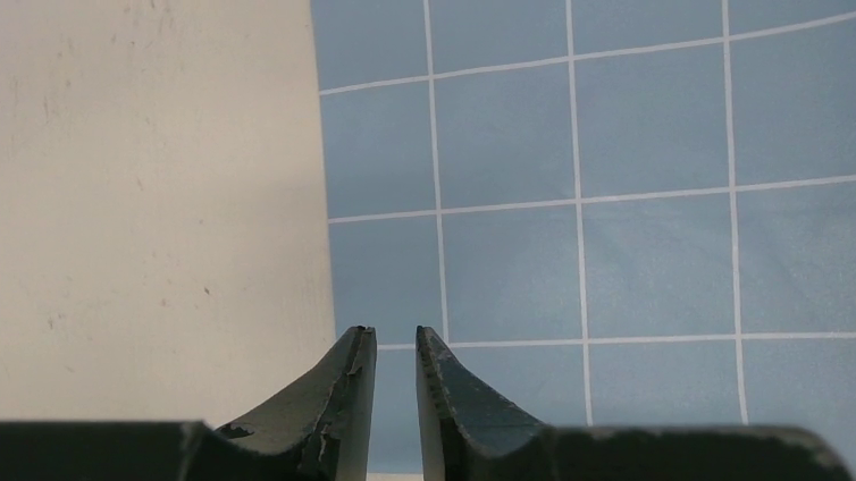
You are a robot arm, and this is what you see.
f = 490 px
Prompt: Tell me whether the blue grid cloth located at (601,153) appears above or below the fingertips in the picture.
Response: In the picture, the blue grid cloth located at (601,153) is above the fingertips.

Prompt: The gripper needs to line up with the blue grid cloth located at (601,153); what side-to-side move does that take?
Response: It's 4.6 inches to the right.

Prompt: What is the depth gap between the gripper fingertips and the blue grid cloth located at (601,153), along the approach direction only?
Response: About 6.1 inches.

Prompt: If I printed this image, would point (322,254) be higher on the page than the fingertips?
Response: Yes.

